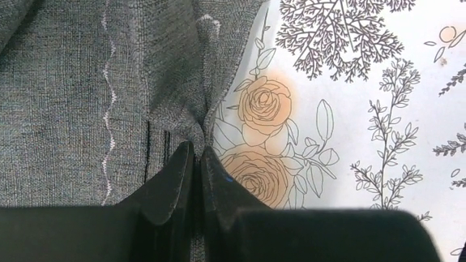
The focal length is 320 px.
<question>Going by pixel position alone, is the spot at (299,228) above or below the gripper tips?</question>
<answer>In the picture, the spot at (299,228) is below the gripper tips.</answer>
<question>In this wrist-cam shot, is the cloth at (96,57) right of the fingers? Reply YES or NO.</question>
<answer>NO</answer>
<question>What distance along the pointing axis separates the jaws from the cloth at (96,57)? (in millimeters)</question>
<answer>It's 36 mm.</answer>
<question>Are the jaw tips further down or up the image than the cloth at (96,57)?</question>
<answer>In the image, the jaw tips appear further down.</answer>
